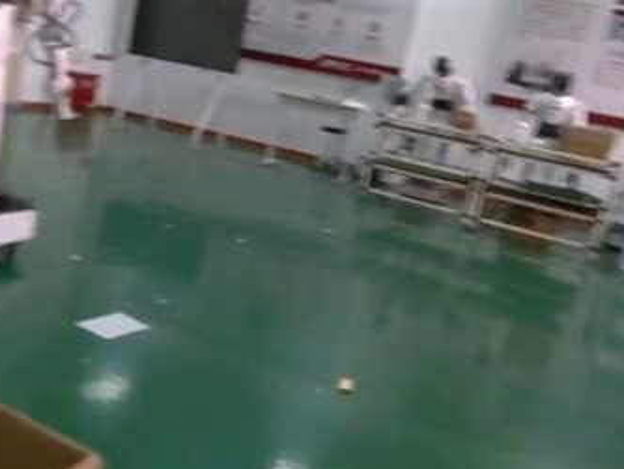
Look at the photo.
How much distance separates the camera from the spot at 527,460 in metres? The depth is 2.55 m.
distance camera the spot at 557,98
(in metres) About 6.01 m from the camera.
How far back from the lens is the spot at 230,64 in metres? Around 6.84 m.
